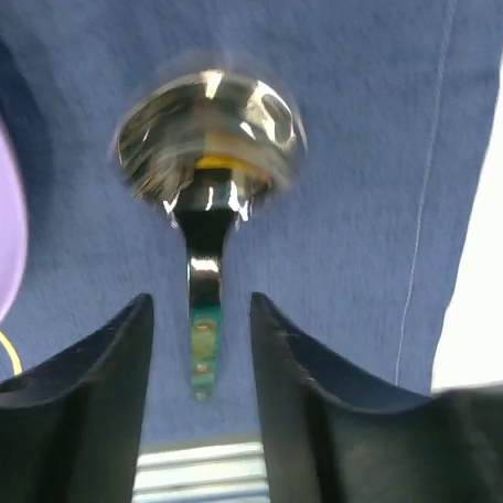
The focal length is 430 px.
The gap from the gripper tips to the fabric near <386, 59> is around 4.1 in.
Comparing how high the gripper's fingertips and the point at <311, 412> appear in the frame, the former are higher.
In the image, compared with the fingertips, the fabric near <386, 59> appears higher.
